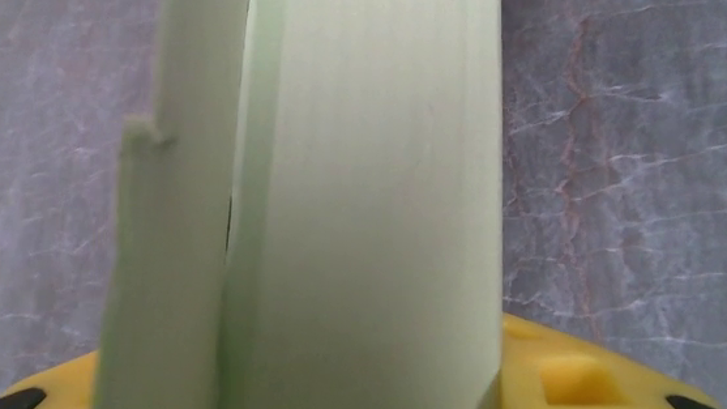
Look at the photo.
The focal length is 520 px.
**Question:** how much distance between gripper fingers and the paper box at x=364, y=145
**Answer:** approx 4.7 cm

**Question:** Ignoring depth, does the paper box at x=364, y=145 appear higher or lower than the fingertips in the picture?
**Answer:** higher

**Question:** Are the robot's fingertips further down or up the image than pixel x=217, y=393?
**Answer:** up

